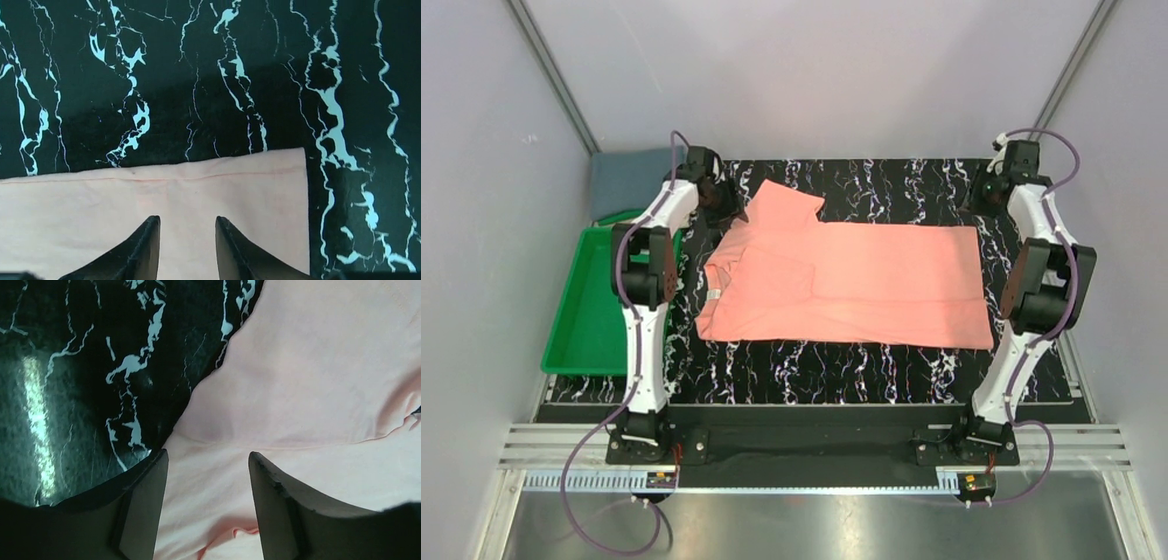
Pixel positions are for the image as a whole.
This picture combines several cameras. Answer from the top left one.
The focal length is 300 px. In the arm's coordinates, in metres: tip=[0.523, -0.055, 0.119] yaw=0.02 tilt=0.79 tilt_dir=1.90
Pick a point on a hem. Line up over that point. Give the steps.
Hem: pixel (172, 177)
Where the gripper would land: (223, 190)
Gap right in the picture ≈ -0.046 m
Gap up in the picture ≈ 0.011 m
Picture right, in the arm's axes = (cos(yaw), sin(yaw)) = (cos(0.02), sin(0.02)) = (1.000, 0.020)
Picture up, in the arm's axes = (-sin(yaw), cos(yaw)) = (-0.020, 1.000)
Move = gap right · picture right + gap up · picture up = -0.046 · (1.000, 0.020) + 0.011 · (-0.020, 1.000) = (-0.046, 0.010) m
New position = tip + move = (0.523, -0.055) + (-0.046, 0.010) = (0.477, -0.045) m
Distance to move = √((-0.046)² + 0.010²) = 0.047 m
Lined up before the move (within 0.02 m)? 0.047 ≥ 0.02, so no
